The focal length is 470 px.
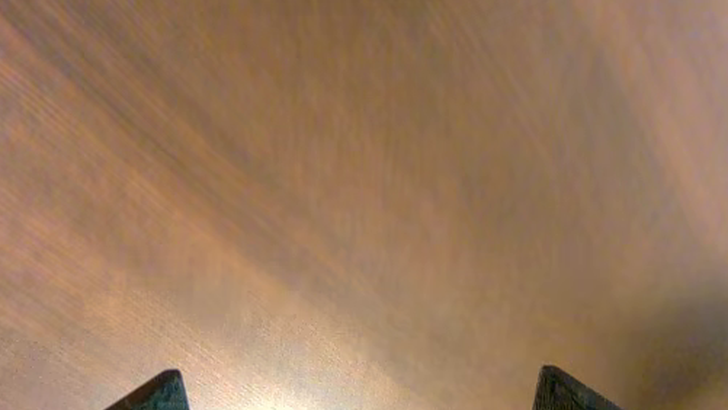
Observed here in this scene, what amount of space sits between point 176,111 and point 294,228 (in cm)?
9.0

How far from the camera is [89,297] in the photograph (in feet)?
0.785

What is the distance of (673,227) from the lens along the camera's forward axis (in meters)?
0.416

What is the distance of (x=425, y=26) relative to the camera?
296mm

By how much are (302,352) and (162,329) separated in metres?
0.084

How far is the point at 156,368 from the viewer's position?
257 mm

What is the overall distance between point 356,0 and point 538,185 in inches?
7.17

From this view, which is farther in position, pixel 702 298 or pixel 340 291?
pixel 702 298

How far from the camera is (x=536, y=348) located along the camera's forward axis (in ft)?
1.212

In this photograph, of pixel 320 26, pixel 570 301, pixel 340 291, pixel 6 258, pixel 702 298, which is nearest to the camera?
pixel 6 258

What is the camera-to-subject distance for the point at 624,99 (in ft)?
1.216

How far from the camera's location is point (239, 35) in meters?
0.254

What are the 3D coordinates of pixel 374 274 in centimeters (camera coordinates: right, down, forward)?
(0.7, 4.5, 30.3)

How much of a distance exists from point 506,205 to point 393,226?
0.091m

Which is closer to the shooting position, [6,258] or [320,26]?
[6,258]

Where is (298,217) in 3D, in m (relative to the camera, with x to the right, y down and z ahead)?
(-0.039, 0.007, 0.279)

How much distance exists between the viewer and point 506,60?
323 mm

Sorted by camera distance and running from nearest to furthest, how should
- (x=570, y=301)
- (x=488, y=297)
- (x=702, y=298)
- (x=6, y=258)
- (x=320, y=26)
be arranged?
(x=6, y=258) → (x=320, y=26) → (x=488, y=297) → (x=570, y=301) → (x=702, y=298)

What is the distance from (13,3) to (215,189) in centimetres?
12.0

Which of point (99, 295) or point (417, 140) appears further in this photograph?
point (417, 140)

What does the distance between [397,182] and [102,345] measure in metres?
0.191

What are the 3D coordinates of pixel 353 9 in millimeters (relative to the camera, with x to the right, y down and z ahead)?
(-6, -112, 277)

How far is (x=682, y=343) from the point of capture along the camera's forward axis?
44.5cm
